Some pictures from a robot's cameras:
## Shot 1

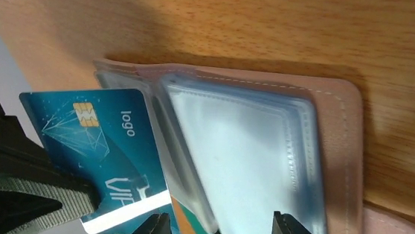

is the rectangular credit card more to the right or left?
Left

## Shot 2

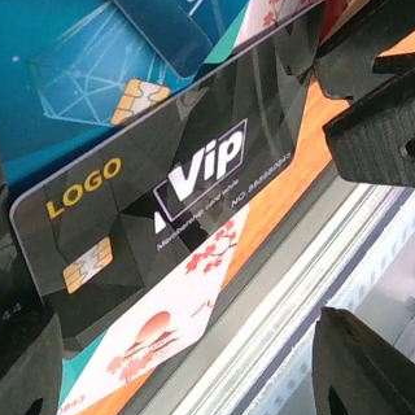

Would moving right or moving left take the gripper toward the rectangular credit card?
Left

